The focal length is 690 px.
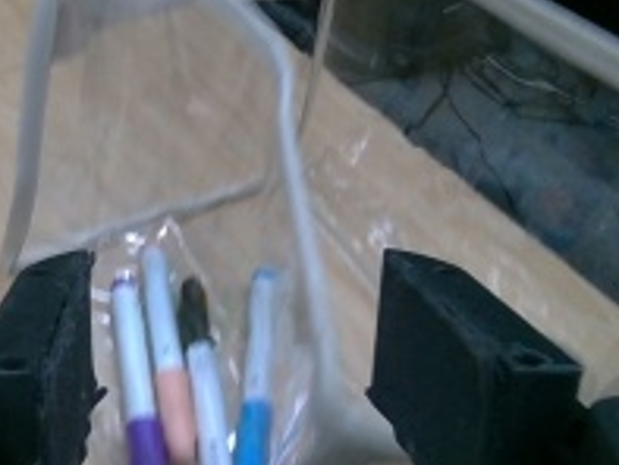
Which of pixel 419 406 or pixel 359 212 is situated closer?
pixel 419 406

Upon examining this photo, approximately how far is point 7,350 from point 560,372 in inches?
2.25

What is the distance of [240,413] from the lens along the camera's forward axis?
0.333 metres

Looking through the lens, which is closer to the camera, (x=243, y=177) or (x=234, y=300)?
(x=234, y=300)

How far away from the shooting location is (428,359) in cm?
8.9

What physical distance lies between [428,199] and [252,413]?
0.232m

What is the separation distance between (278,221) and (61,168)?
145mm

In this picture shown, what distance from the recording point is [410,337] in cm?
9.4

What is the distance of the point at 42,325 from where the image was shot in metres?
0.074

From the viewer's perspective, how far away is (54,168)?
0.423 metres

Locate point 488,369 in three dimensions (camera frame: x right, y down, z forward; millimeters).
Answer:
(18, 15, 77)

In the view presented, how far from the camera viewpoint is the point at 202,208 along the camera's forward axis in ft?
1.426

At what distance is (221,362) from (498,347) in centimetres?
29.5

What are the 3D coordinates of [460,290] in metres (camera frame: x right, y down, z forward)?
(0.019, 0.008, 0.092)

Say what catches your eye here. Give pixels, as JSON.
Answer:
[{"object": "pouch", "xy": [174, 83]}]

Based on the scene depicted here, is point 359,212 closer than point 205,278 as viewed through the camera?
No

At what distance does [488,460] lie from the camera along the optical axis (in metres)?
0.077

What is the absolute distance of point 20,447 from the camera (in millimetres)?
65
